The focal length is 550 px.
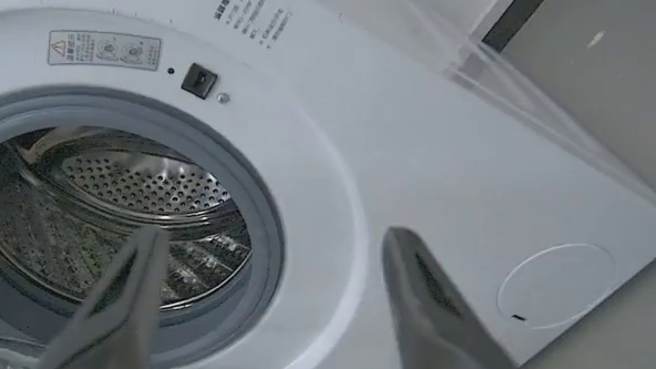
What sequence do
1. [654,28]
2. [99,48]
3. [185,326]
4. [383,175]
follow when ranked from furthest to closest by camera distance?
[654,28] → [185,326] → [383,175] → [99,48]

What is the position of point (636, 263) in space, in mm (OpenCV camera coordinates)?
(295, 76, 552)

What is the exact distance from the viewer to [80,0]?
35.1 cm

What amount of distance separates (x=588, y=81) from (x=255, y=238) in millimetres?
533

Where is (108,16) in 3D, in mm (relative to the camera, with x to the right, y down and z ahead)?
(-154, -119, 372)

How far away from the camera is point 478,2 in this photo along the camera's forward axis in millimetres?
911

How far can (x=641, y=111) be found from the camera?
0.682 m

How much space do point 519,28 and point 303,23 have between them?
2.241 feet

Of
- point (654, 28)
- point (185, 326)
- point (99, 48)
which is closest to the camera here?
point (99, 48)

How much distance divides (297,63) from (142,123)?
0.436 feet

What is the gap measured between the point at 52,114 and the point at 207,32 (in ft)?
0.473

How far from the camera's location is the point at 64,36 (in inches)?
14.78

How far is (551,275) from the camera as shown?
54.4 centimetres

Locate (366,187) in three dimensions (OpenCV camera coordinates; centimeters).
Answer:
(3.1, 0.3, 45.9)

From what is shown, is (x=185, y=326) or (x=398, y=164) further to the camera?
(x=185, y=326)

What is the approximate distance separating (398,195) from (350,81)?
11.4 cm

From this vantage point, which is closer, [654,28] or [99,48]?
[99,48]

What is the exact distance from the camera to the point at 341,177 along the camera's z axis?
0.472 meters

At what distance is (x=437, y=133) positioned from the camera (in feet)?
1.445

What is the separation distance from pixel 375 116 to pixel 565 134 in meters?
0.192

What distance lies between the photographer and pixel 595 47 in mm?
790

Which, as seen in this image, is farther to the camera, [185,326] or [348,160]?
[185,326]

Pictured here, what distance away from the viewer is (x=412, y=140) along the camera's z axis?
441 millimetres
